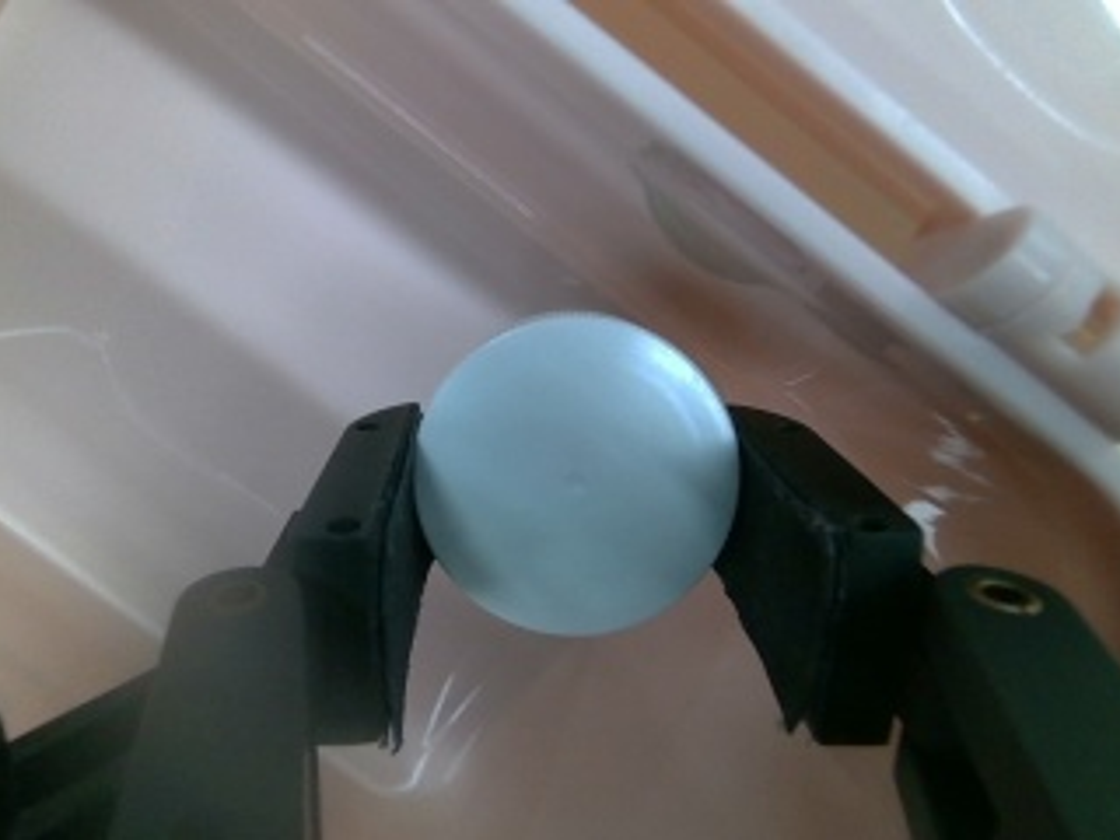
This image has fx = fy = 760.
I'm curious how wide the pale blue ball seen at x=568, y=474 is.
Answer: 1.5 inches
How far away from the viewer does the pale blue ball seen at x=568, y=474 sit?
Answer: 3.5 inches
